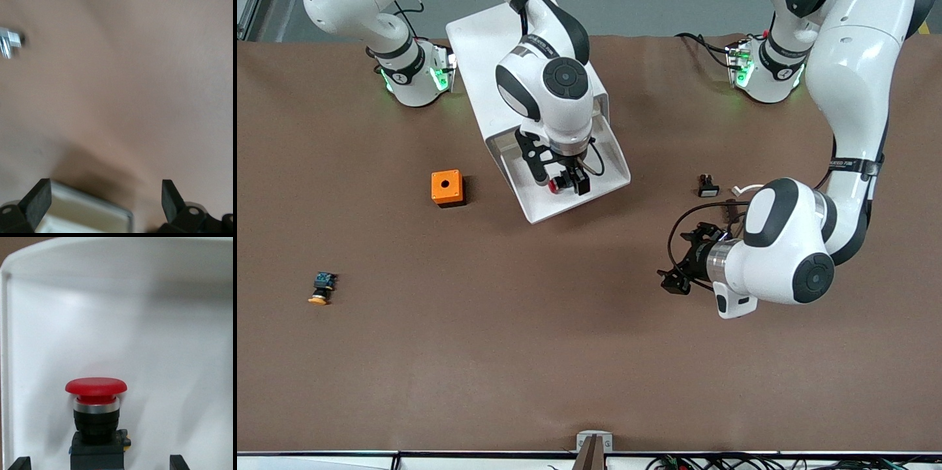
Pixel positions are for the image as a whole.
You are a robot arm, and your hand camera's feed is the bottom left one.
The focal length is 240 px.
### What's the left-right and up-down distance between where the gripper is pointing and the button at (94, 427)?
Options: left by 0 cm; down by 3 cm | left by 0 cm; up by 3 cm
left by 0 cm; up by 3 cm

